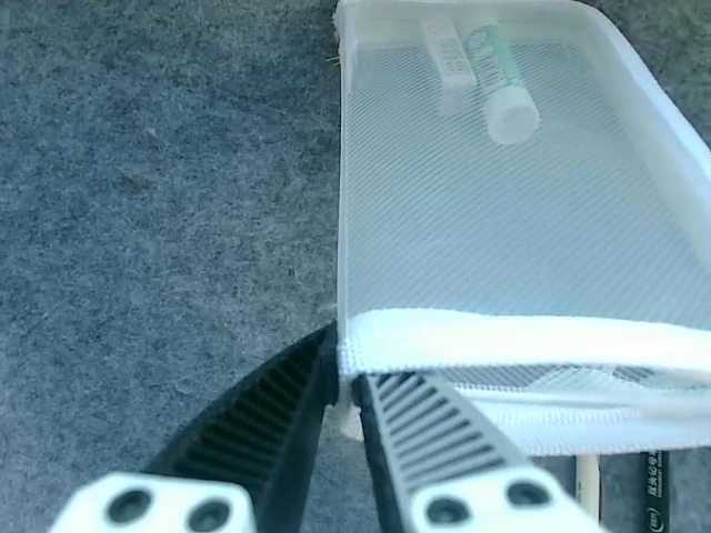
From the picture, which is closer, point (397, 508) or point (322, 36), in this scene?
point (397, 508)

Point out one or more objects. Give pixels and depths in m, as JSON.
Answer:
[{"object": "pouch", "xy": [501, 211], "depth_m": 0.200}, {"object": "green-and-white glue stick", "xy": [501, 83], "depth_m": 0.219}, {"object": "small white stick", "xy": [444, 56], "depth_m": 0.236}]

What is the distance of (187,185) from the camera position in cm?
26.3

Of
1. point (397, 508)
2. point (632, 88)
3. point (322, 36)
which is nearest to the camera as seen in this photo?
point (397, 508)

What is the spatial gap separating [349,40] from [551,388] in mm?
195

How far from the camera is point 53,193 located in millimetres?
267

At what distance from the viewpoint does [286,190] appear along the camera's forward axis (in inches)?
10.22

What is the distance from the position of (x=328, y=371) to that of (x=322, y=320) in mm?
140

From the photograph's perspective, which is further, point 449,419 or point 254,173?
point 254,173

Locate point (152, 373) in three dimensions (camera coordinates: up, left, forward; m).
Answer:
(-0.056, 0.106, 0.263)

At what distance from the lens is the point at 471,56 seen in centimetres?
23.5

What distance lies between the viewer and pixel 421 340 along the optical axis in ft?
0.368

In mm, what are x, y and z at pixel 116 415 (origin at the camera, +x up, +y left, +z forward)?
(-78, 125, 264)

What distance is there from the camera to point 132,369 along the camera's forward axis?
26.4 cm

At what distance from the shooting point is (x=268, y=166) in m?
0.260

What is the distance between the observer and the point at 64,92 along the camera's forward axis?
0.267 meters

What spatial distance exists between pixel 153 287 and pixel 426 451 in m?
0.215

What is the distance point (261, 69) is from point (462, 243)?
0.481 ft
